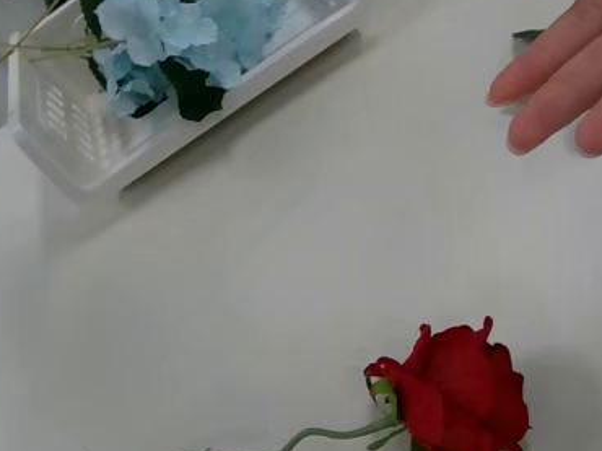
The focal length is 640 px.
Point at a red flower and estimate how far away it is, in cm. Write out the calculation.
Pixel: (464, 399)
Opposite edges: (412, 436), (511, 363)
Size in the image = √((511 - 412)² + (436 - 363)²) = 123 px
Actual size ≈ 6.3 cm
Distance = focal length × actual size / size in the image = 640 × 6.3 / 123 = 32.8 cm
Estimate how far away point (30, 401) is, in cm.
56.7
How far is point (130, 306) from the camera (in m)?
0.574
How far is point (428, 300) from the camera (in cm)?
42.9
